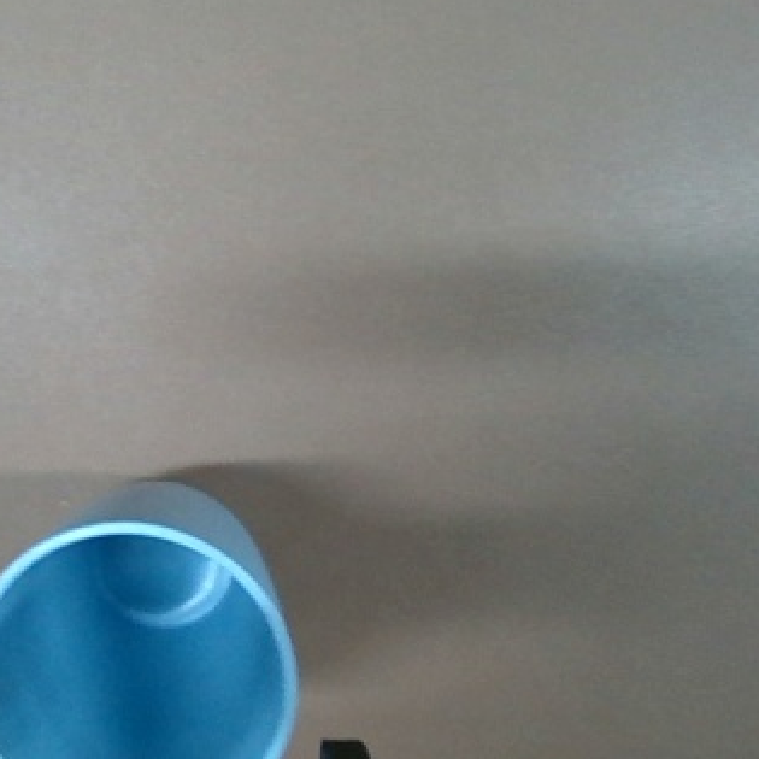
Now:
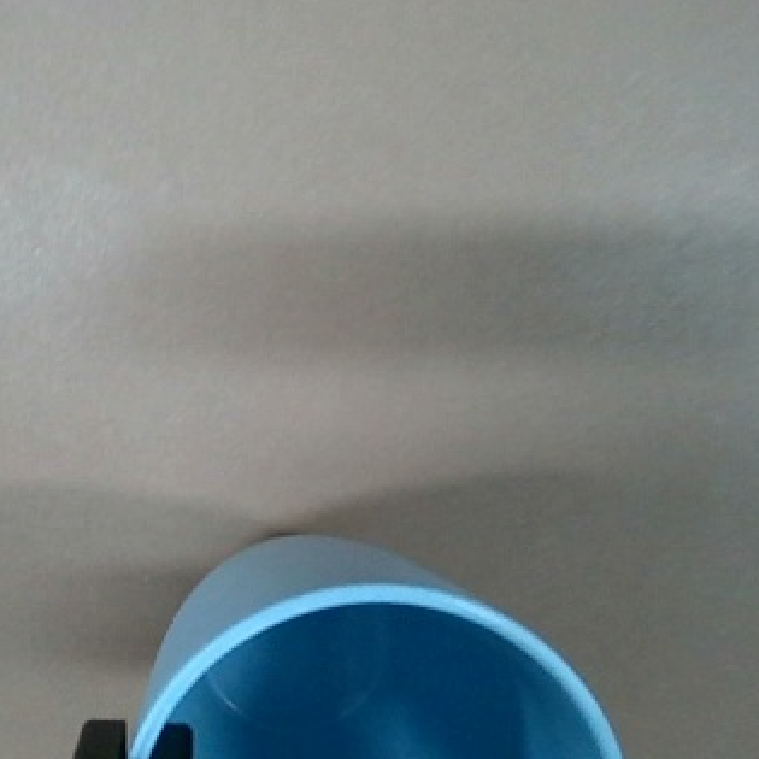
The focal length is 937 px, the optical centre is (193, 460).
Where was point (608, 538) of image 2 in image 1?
[427, 465]
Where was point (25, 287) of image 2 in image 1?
out of view
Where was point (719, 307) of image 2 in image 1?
[501, 281]
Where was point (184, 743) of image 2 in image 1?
on the gripper
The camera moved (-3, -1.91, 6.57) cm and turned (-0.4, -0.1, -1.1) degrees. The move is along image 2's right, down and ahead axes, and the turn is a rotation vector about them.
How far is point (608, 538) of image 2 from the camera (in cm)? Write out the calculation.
Same point in image 1: (427, 465)
Lens distortion: small
Without the rotation = (427, 465) rotated by (0.4, 0.1, 1.1) degrees = (429, 463)
Disparity in x = 429 − 608 = -179 px
Pixels from centre = 429 − 193 = 236 px
Depth = (focal length × move right − pixels from centre × move ahead) ÷ disparity = (937 × (-3) − 236 × 6.57) ÷ (-179) = (-2811 − 1550.52) ÷ (-179) = -4361.52 ÷ (-179) = 24.4 cm
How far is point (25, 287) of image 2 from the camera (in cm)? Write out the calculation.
Same point in image 1: out of view, so can't triangulate
Estimated depth ≈ 23.3 cm
